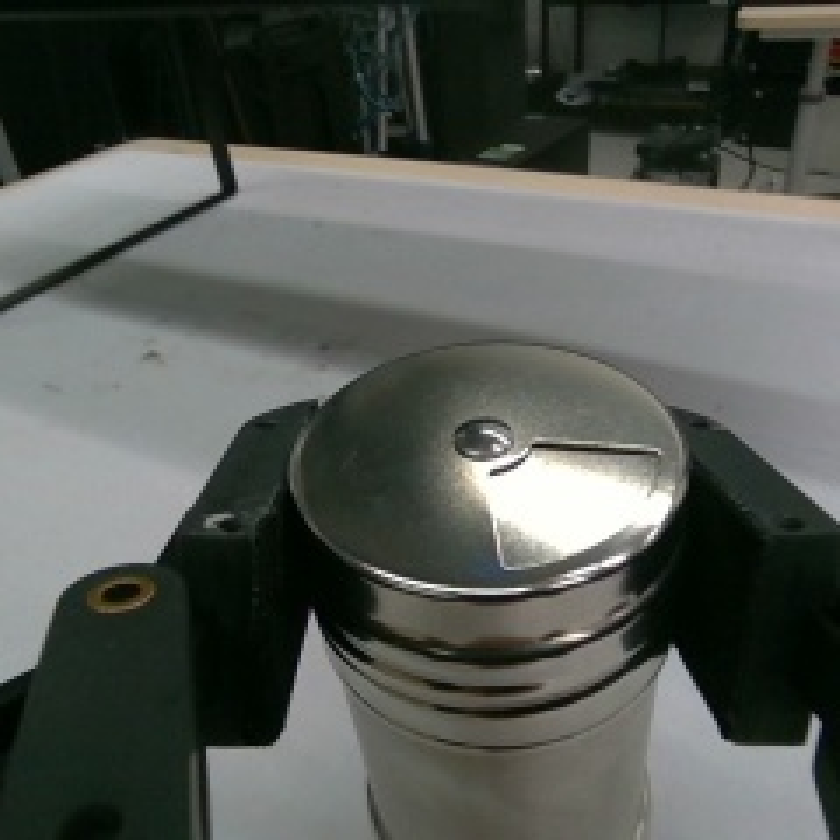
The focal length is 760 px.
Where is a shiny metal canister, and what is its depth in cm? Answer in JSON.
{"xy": [491, 474], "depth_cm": 7.9}
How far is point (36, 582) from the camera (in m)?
0.22
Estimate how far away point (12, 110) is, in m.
1.76
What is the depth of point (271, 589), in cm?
7.6
